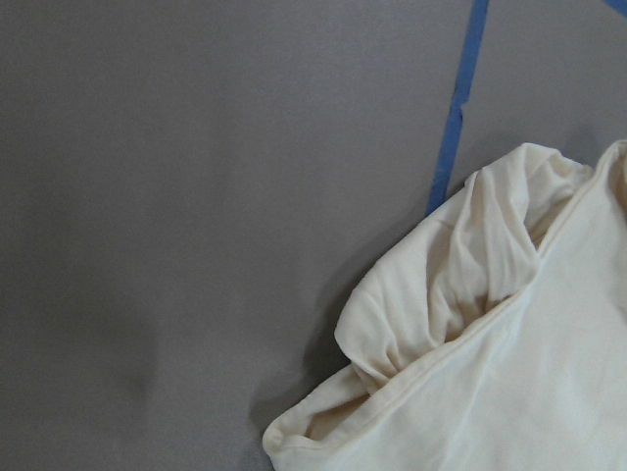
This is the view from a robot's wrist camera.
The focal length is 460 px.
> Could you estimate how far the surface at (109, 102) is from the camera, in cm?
The z-distance from the camera to the surface at (109, 102) is 16.1 cm.
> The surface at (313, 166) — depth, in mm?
The camera is separated from the surface at (313, 166) by 195 mm.
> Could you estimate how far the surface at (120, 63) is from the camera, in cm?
Along the camera's viewing axis, the surface at (120, 63) is 16.2 cm out.
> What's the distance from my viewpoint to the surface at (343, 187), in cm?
In camera coordinates, the surface at (343, 187) has a depth of 20.1 cm.
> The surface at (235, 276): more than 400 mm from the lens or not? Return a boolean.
false
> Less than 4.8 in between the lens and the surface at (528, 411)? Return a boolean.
false
